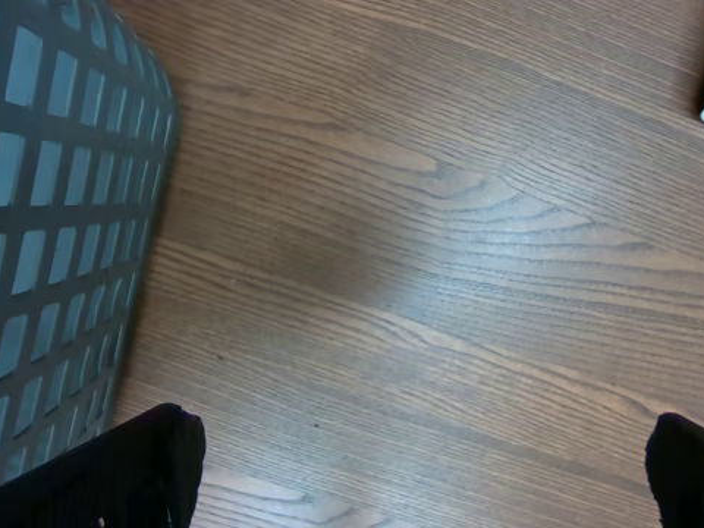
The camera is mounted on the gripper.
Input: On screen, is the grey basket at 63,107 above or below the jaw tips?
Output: above
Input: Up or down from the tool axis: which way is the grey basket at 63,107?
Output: up
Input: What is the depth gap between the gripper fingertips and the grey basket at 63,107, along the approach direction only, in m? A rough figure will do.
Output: 0.12 m
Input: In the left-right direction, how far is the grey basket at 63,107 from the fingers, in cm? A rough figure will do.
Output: 14 cm left
